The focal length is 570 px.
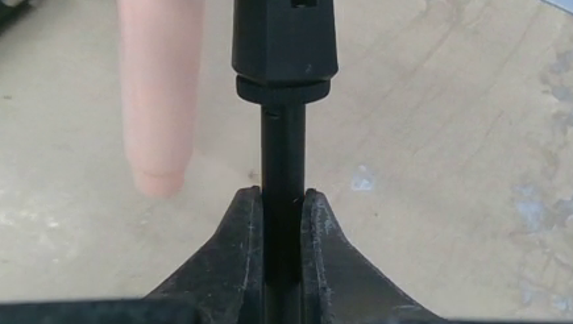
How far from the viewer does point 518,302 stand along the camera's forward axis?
357mm

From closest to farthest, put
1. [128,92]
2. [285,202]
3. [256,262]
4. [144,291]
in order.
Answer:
1. [256,262]
2. [285,202]
3. [128,92]
4. [144,291]

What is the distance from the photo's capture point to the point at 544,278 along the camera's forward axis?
1.185 feet

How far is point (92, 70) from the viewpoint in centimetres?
37.2

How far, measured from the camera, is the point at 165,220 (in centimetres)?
35.4

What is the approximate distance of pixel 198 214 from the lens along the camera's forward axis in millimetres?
356

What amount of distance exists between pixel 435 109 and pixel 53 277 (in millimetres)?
262

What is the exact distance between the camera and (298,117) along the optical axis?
12.5 cm

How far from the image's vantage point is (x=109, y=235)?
349 mm

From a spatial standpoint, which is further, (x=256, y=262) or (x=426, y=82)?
(x=426, y=82)

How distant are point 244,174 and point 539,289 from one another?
0.20 m

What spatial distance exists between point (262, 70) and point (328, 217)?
0.03m

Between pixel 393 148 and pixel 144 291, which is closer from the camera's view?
pixel 144 291

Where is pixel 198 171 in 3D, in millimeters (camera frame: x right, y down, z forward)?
(-56, 6, 362)

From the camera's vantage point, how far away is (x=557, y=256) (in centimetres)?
36.5

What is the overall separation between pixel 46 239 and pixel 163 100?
0.18 m

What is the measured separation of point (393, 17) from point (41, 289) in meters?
0.29

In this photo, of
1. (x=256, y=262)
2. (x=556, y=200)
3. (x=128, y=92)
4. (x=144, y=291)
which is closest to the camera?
(x=256, y=262)

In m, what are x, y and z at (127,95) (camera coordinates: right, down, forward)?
(-0.061, -0.026, 0.218)

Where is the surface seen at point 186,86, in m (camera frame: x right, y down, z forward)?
(-0.038, -0.029, 0.217)

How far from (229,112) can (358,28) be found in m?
0.11

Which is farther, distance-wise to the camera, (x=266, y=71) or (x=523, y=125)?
(x=523, y=125)

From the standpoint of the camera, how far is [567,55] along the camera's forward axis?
39.8 centimetres
